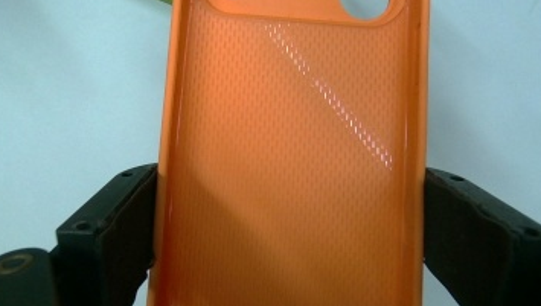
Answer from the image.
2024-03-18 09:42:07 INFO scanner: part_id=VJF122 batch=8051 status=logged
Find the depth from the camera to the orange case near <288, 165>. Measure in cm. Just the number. 8.8
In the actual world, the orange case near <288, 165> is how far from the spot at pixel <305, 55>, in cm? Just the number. 3.0
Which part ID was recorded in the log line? The recorded part ID was VJF122.
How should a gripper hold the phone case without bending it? Grip the side edges gently.
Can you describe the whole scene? An orange phone case with a dotted texture fills the middle of the view, with a rounded cutout near its top. Black gripper fingers sit on either side of it, and the background is a plain pale surface.
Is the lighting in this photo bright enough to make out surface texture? Yes, it is bright enough.
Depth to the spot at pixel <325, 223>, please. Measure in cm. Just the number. 8.7
